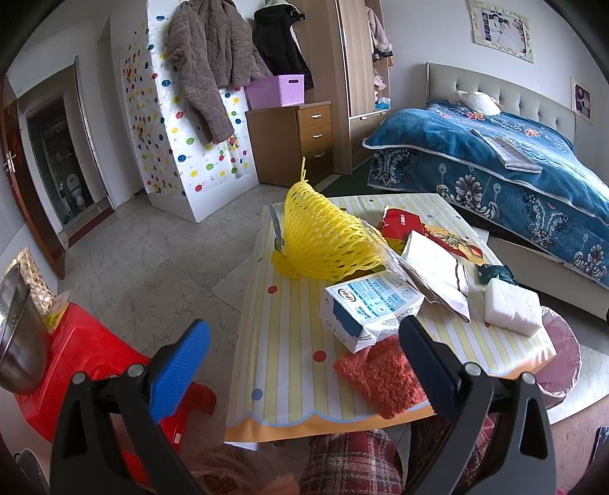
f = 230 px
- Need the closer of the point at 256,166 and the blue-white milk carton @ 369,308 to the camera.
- The blue-white milk carton @ 369,308.
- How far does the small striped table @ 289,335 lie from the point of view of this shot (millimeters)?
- Close to 285 mm.
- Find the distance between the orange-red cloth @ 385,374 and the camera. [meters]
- It's roughly 0.201 m from the lens.
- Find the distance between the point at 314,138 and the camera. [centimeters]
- Roughly 141.9 cm from the viewpoint.
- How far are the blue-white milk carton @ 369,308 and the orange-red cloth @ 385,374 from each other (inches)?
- 2.8 in
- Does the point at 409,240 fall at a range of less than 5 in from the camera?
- no
